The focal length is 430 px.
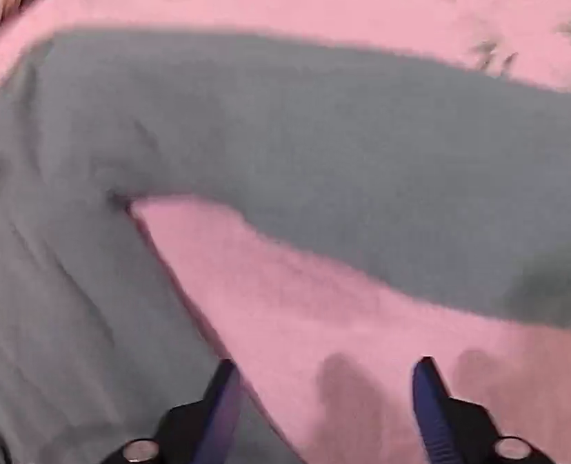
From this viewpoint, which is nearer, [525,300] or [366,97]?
[525,300]

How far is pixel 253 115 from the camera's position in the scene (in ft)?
0.761

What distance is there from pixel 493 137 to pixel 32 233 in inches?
10.51

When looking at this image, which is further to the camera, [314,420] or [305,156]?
[305,156]

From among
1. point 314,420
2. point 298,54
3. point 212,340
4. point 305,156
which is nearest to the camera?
point 314,420

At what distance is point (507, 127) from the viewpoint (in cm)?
19.6

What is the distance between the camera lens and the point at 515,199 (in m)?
0.178

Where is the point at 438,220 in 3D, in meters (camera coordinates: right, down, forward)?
(0.069, -0.006, 0.182)

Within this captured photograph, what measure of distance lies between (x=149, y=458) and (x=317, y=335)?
0.105 meters

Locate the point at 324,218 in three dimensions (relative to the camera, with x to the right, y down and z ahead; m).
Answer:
(0.018, -0.006, 0.194)

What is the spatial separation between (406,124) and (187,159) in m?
0.118

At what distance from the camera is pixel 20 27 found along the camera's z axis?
0.410 metres

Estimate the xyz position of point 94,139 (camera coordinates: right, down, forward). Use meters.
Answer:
(-0.123, -0.060, 0.250)

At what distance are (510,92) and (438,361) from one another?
0.156m

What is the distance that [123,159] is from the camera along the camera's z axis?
0.771ft

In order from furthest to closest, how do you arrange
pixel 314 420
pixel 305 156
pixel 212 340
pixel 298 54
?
pixel 298 54, pixel 305 156, pixel 212 340, pixel 314 420

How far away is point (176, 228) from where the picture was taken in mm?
210

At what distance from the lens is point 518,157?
0.187 meters

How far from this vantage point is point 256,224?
0.199 meters

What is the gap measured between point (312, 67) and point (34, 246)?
196 millimetres

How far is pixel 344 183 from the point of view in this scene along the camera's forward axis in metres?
0.201

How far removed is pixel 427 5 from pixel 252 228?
0.199 metres
